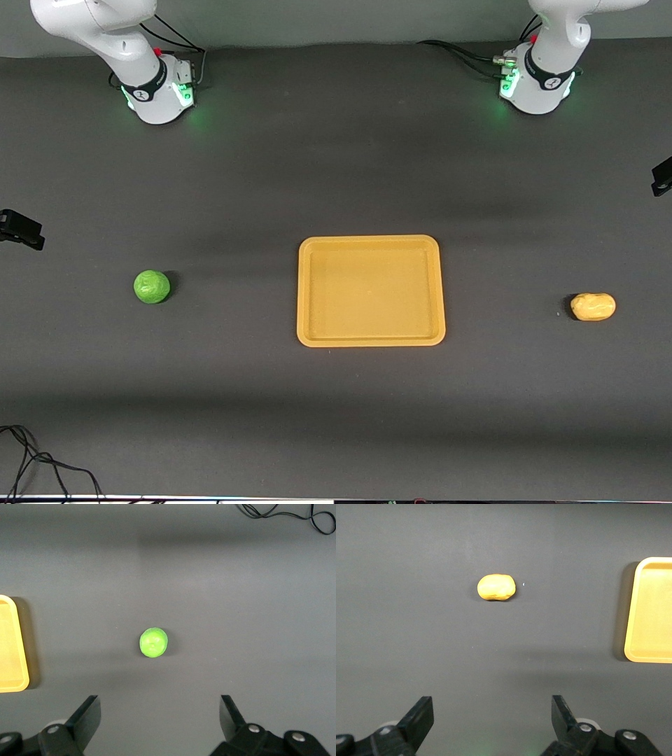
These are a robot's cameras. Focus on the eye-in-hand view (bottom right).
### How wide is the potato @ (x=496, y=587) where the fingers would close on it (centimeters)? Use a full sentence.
For the potato @ (x=496, y=587), the width is 6.3 centimetres.

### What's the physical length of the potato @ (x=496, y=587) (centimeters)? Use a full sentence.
The real-world length of the potato @ (x=496, y=587) comes to approximately 9.5 centimetres.

